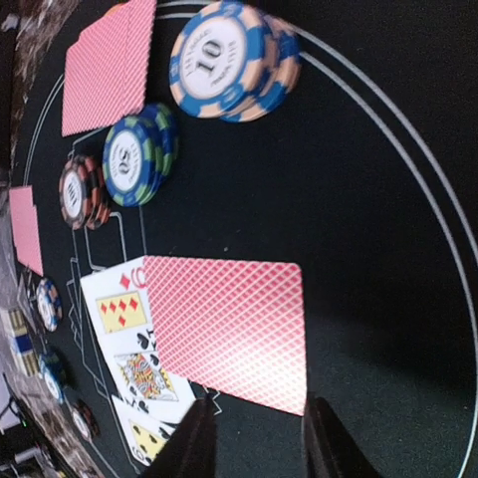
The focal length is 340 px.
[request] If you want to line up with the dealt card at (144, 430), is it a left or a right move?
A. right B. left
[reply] B
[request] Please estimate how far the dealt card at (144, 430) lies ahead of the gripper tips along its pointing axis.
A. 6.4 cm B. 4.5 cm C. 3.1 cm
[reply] A
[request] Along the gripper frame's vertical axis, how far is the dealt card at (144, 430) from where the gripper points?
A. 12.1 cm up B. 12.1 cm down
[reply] B
